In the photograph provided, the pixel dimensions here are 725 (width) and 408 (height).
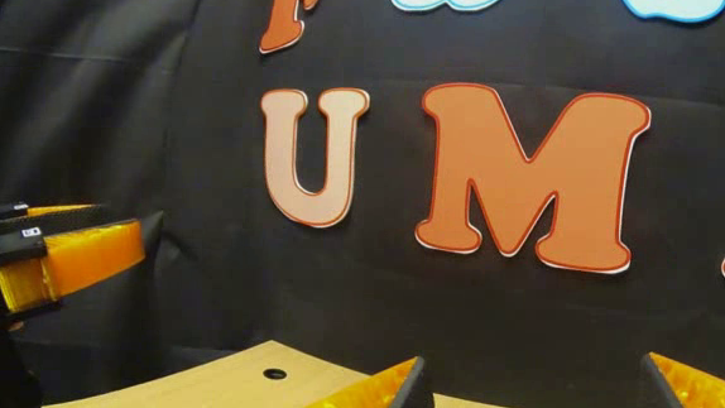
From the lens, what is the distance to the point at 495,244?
66.6cm

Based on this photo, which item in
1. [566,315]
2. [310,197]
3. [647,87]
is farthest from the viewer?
[310,197]

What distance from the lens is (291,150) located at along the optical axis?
88.7 centimetres

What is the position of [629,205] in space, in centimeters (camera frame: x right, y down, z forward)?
(41.4, 0.5, 53.4)

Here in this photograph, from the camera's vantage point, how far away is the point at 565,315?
0.619 meters

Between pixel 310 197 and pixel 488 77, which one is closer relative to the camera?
pixel 488 77

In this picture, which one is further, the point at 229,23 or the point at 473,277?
the point at 229,23

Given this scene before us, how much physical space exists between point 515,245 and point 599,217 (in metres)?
0.152

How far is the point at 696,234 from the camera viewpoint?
0.476 meters

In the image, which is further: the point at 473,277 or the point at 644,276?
the point at 473,277

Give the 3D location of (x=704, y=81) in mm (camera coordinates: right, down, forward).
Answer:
(514, -227, 437)

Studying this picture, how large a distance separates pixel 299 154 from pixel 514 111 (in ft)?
1.551

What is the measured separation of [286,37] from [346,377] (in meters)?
0.899

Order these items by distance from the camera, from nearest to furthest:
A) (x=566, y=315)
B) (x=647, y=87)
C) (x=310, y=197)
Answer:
(x=647, y=87), (x=566, y=315), (x=310, y=197)

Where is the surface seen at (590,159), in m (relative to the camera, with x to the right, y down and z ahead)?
(0.353, -0.080, 0.557)

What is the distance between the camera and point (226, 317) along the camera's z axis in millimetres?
1089

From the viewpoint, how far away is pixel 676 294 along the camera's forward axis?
0.507 m

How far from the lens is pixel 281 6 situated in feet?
2.994

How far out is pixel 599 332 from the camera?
0.590m

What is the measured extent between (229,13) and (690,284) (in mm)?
1333

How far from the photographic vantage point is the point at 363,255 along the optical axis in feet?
2.692

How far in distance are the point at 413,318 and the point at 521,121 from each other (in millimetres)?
475

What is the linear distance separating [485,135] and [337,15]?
0.469 m
